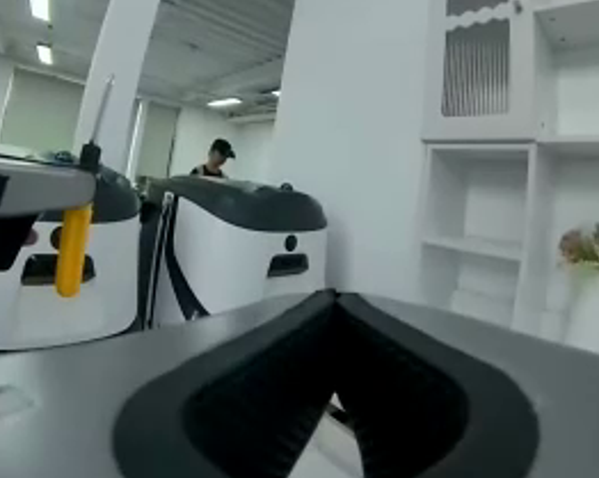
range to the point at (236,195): 1058 mm
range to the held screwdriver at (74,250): 229 mm
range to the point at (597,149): 588 mm
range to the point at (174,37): 3530 mm
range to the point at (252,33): 3157 mm
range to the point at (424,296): 921 mm
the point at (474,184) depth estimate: 968 mm
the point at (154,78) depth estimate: 5232 mm
